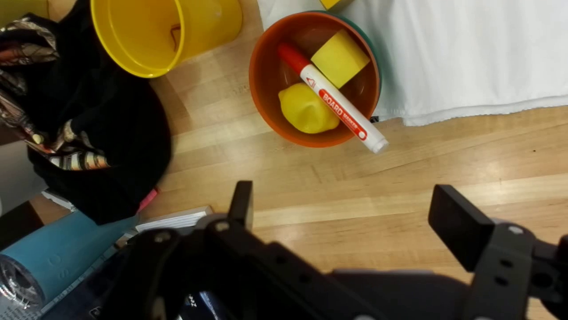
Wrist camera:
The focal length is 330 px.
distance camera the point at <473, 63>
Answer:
287 millimeters
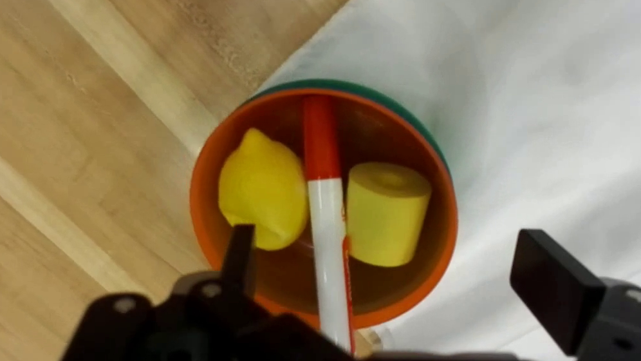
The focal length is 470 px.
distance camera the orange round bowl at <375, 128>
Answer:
231 millimeters
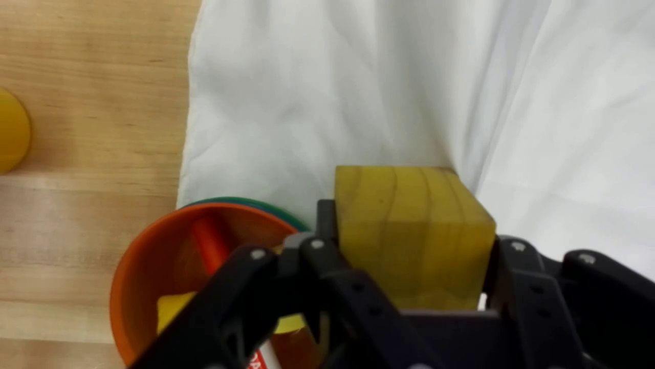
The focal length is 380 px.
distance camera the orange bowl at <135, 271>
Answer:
191 millimeters
